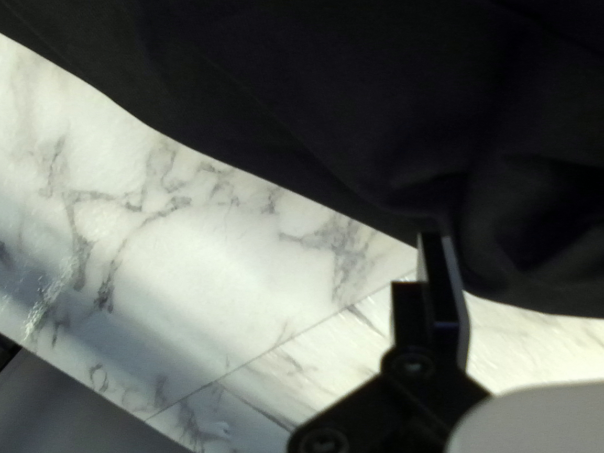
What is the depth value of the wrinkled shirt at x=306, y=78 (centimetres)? 20.1 centimetres.
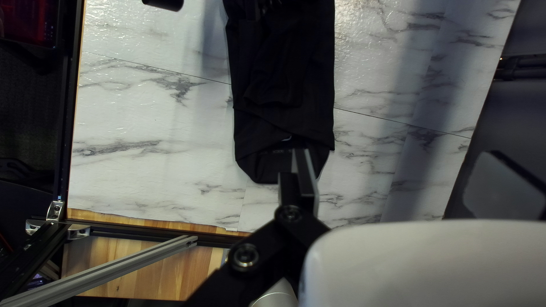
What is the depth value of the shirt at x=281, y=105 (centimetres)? 51.4 centimetres.
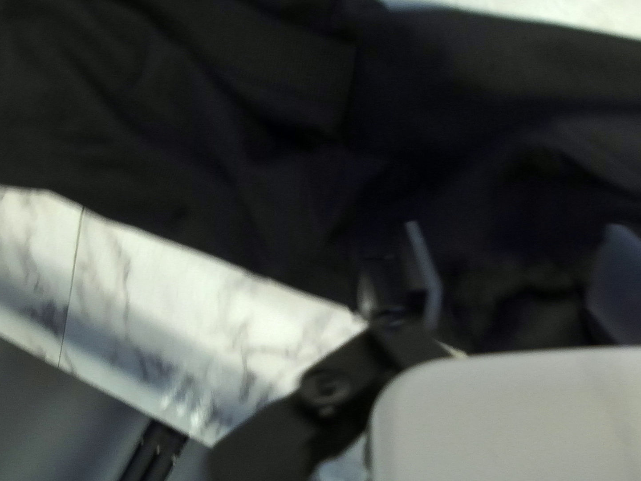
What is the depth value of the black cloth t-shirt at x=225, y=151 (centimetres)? 20.5 centimetres.
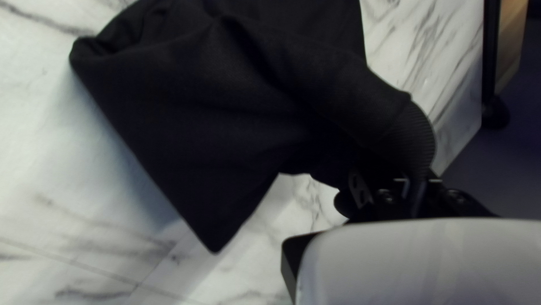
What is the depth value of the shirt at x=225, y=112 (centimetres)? 15.3 centimetres.
